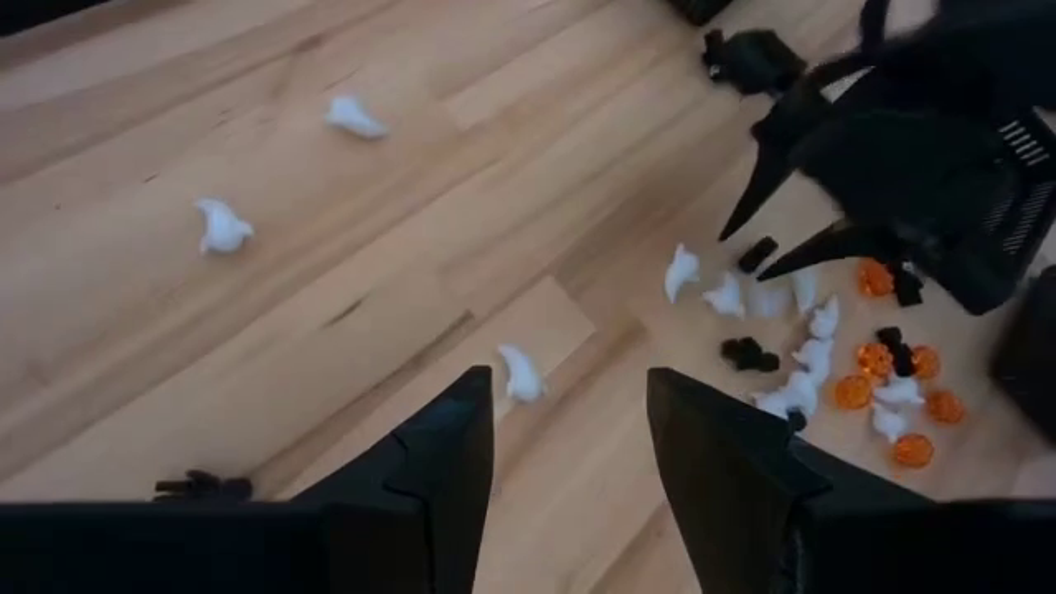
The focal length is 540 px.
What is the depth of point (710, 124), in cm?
37.6
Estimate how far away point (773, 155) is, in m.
0.283
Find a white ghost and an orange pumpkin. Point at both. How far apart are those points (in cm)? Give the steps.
White ghost: pixel (228, 230), depth ≈ 25.3 cm
Orange pumpkin: pixel (914, 451), depth ≈ 34.0 cm
Offset across the image ≈ 41.2 cm
Depth offset = 34.0 - 25.3 = 8.7 cm
Straight-line distance = √(offset across the image² + depth offset²) = √(41.2² + 8.7²) = 42.1 cm
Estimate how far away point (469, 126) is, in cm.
31.7
